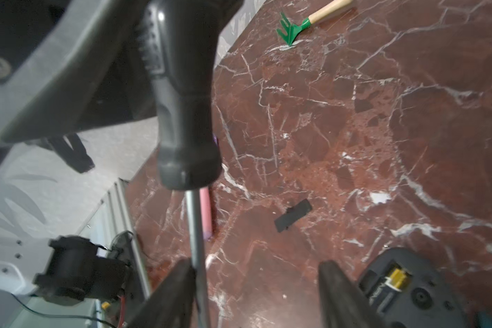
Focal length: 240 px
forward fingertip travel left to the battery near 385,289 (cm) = 5.9
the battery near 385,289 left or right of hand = right
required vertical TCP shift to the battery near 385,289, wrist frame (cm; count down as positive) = +10.5
